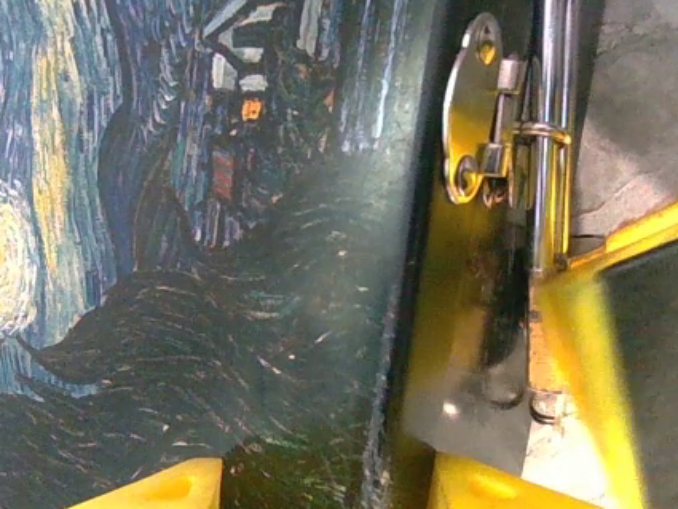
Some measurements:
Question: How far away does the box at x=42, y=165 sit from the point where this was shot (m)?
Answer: I'd say 0.107 meters.

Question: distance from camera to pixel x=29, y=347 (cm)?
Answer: The depth is 11.0 centimeters.

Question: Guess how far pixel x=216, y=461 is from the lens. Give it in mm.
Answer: 86 millimeters or so.

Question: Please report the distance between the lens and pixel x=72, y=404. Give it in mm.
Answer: Estimated at 104 millimeters.

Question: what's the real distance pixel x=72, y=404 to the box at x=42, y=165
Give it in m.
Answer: Roughly 0.042 meters in a straight line.

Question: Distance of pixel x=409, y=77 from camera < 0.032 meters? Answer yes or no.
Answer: No.

